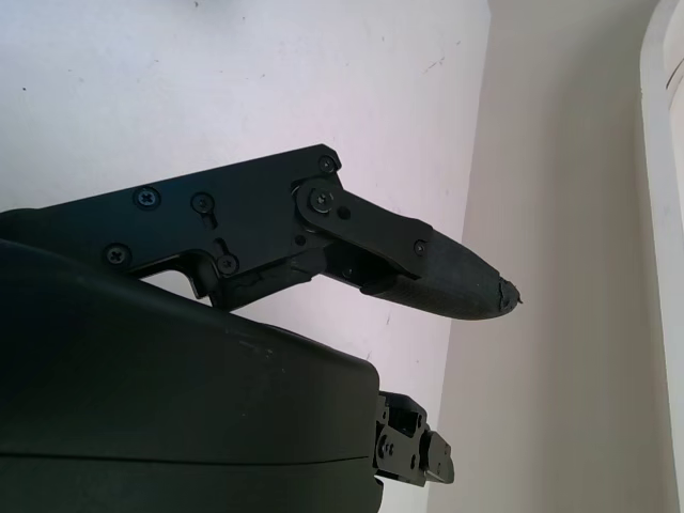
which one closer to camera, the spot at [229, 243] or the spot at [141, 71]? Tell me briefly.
The spot at [229, 243], it seems.

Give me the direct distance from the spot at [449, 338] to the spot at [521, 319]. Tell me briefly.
~9 centimeters

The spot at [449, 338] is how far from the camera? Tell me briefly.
Close to 56 centimeters.

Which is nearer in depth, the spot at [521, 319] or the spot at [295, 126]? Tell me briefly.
The spot at [295, 126], by the look of it.

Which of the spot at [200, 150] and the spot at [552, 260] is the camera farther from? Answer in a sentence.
I think the spot at [552, 260].

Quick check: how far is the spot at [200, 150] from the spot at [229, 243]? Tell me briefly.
Around 17 centimeters, point to point.

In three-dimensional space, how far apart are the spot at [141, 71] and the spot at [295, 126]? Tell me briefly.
approx 12 centimeters

